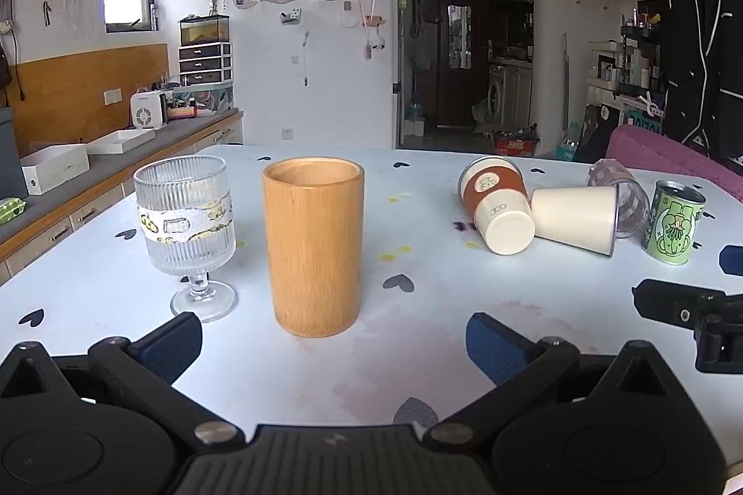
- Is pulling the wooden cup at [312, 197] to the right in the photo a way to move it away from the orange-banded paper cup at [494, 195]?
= no
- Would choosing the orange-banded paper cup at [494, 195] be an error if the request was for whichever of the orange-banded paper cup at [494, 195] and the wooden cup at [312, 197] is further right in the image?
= no
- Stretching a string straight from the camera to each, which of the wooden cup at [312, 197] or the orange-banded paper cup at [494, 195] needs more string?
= the orange-banded paper cup
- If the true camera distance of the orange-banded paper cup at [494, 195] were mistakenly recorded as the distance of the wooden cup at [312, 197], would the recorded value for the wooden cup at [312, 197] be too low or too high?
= too high
